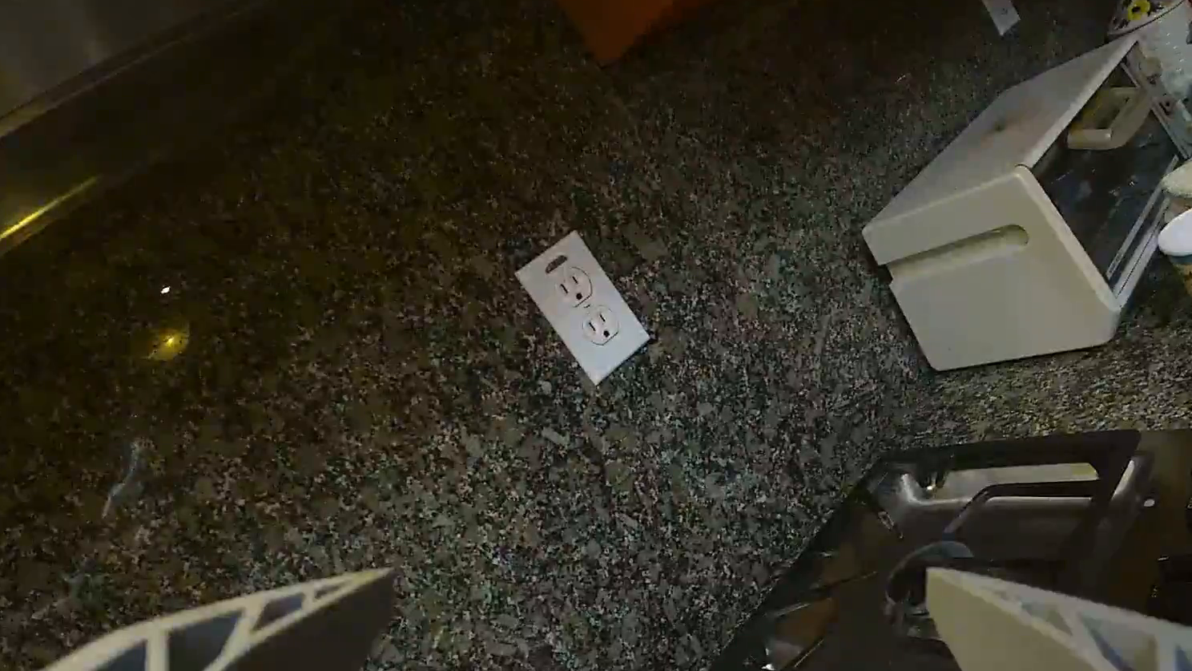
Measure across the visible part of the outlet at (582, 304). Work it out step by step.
True size ≈ 11.0 cm
Edge pixels: (545, 252), (622, 360)
Apparent size = √((622 - 545)² + (360 - 252)²) = 133 px
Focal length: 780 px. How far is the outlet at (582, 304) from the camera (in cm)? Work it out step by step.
Distance from the camera = focal length · true size / apparent size = 780 · 11.0 / 133 = 64.5 cm
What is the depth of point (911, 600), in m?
0.55
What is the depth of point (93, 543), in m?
0.45
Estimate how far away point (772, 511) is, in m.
0.72
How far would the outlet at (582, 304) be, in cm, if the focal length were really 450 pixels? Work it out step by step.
Distance from the camera = focal length · true size / apparent size = 450 · 11.0 / 133 = 37.2 cm
